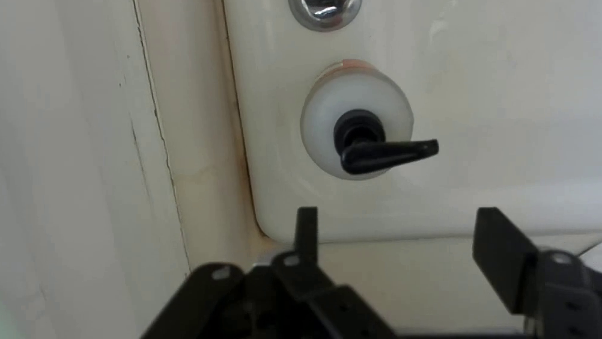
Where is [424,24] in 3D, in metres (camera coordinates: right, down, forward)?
(0.096, -0.113, 0.343)

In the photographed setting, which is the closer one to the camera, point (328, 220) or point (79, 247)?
point (79, 247)

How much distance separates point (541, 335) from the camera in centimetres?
8.5

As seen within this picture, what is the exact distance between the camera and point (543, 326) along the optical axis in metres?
0.086

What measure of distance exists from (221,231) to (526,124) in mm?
260

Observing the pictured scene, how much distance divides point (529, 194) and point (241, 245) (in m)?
0.250

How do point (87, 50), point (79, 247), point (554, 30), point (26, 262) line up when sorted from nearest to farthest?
point (26, 262)
point (79, 247)
point (87, 50)
point (554, 30)

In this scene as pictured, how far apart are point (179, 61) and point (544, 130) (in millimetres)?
288

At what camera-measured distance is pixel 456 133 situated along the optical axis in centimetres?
36.3

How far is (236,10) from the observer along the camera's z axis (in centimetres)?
34.9

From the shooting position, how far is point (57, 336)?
6.70 inches

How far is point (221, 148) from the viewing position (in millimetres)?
344

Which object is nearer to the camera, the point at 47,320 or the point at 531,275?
the point at 531,275

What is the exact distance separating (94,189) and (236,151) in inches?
6.49

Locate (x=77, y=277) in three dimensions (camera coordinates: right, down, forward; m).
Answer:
(-0.096, 0.047, 0.191)

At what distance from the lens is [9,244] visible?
0.490ft

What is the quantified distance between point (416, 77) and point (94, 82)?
9.23 inches

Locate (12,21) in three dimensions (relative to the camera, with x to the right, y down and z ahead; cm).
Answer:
(-10.7, -5.5, 17.0)

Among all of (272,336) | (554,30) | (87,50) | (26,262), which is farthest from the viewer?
(554,30)

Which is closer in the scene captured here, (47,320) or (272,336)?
(272,336)

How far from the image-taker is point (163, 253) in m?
0.307

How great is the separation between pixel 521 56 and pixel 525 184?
0.349 feet

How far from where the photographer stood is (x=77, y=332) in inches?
7.29
